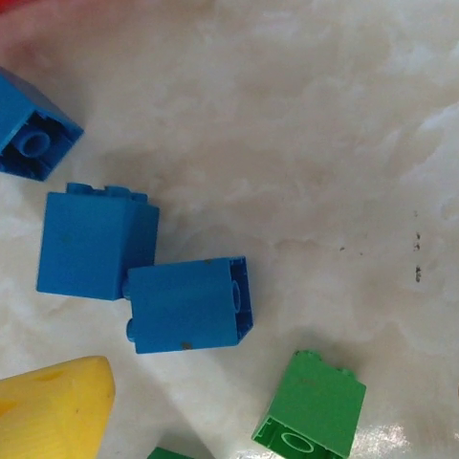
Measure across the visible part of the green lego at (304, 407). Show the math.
Actual span ≈ 3.2 cm
Edge pixels: (276, 393), (355, 433)
Span in pixels = √((355 - 276)² + (433 - 393)²) = 89 px
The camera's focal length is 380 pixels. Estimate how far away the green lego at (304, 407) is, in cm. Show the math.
Depth = focal length · actual span / span in pixels = 380 · 3.2 / 89 = 13.7 cm
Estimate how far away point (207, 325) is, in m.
0.13
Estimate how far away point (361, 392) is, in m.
0.14
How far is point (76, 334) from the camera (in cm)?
17.2
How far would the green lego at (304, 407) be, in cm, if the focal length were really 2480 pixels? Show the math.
Depth = focal length · actual span / span in pixels = 2480 · 3.2 / 89 = 89.2 cm
